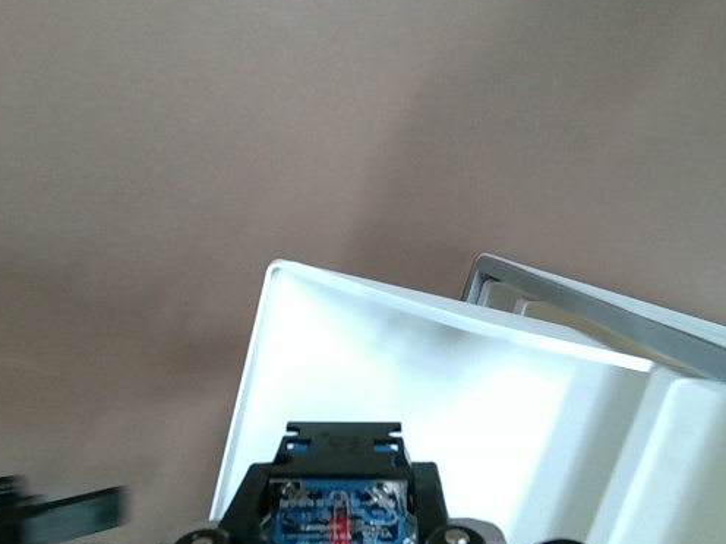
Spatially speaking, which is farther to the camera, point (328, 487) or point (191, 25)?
point (191, 25)

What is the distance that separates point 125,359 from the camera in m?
0.385

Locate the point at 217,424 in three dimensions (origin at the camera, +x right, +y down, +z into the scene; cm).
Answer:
(-10.4, 10.9, 40.4)

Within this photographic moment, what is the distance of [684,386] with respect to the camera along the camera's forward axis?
199mm

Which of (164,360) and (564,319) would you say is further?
(164,360)

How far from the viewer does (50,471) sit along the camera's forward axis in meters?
0.392

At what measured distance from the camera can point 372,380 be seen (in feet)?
0.817

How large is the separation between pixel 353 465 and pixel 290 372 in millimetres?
102

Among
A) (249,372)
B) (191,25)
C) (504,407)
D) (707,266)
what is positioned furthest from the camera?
(707,266)

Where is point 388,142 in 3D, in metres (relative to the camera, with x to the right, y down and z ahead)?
(0.018, -0.087, 0.385)

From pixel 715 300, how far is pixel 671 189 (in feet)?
0.338

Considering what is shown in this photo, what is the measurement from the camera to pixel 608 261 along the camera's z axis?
16.78 inches

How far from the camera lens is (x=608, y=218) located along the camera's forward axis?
1.377ft

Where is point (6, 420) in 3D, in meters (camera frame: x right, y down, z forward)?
(-0.239, 0.100, 0.381)

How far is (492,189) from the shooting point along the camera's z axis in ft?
1.319

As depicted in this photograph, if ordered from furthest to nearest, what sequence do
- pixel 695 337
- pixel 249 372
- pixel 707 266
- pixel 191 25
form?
pixel 707 266
pixel 191 25
pixel 249 372
pixel 695 337

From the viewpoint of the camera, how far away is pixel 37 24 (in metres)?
0.341

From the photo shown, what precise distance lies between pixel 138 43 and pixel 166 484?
0.979 ft

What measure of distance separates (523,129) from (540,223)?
0.225ft

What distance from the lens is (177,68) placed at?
0.357 meters

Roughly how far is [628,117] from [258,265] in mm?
286

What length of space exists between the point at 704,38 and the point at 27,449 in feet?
1.834

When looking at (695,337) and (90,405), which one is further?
(90,405)
